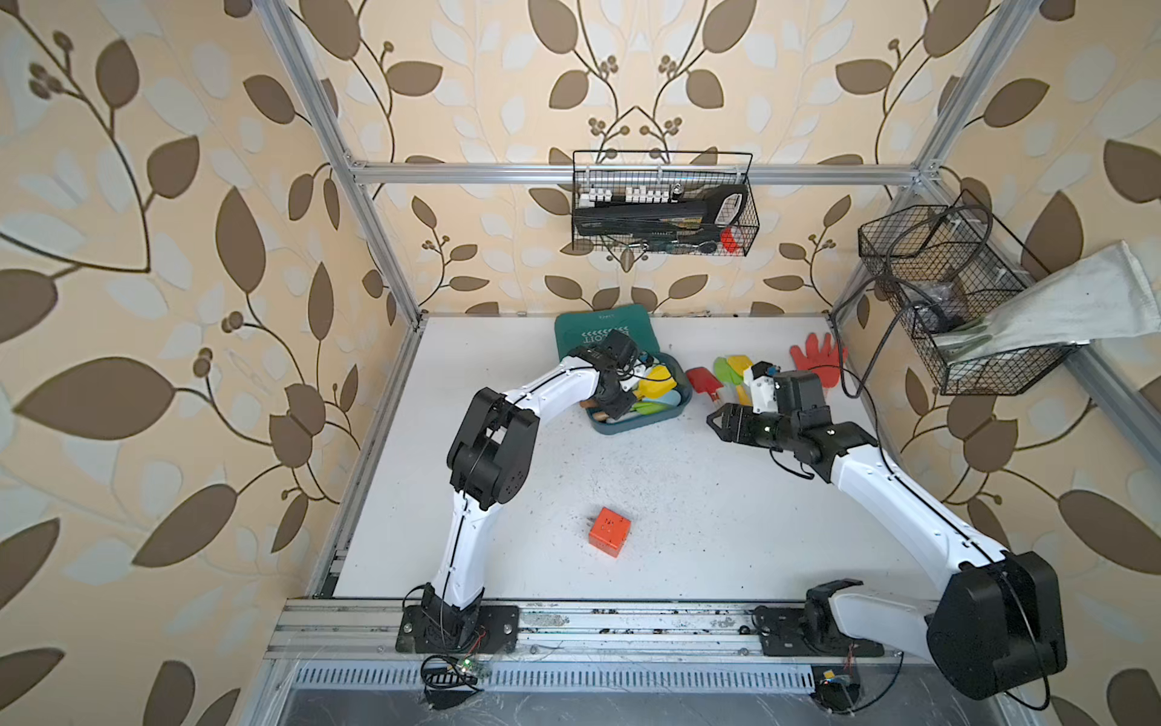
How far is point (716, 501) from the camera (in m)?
0.904
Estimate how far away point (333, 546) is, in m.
0.900
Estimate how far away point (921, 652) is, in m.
0.493
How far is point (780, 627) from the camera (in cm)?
75.3
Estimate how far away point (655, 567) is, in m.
0.831
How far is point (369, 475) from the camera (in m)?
0.964
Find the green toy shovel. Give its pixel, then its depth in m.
(721, 364), 1.121 m
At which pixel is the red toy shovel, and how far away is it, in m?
(701, 377), 1.095 m
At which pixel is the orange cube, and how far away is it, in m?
(609, 533), 0.809 m
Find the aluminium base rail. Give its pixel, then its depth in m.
(647, 631), 0.765 m
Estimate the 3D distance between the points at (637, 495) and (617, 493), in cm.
4.1
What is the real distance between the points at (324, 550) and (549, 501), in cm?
45.9
